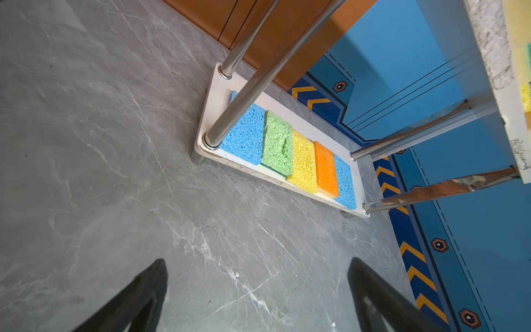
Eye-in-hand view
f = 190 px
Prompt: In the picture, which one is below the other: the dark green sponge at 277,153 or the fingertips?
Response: The fingertips.

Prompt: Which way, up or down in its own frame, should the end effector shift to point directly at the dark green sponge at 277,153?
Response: Down.

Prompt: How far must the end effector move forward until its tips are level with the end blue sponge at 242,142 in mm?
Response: 229 mm.

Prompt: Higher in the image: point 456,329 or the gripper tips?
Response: The gripper tips.

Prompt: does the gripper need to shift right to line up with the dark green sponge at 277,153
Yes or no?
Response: Yes.

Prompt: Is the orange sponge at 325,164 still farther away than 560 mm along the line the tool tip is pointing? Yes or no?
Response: No.

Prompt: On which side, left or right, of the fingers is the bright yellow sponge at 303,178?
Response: Right.

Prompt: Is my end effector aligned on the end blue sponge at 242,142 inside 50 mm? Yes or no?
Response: Yes.

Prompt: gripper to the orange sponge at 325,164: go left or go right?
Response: Right.

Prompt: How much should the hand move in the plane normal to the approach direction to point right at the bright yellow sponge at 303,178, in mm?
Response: 92 mm to the right and 102 mm down.

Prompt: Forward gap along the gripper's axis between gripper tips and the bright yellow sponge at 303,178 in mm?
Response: 254 mm.

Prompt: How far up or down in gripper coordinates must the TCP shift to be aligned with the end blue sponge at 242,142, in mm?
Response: 22 mm down.

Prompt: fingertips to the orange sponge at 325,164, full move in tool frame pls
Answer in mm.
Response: 160 mm to the right, 108 mm down and 323 mm forward.

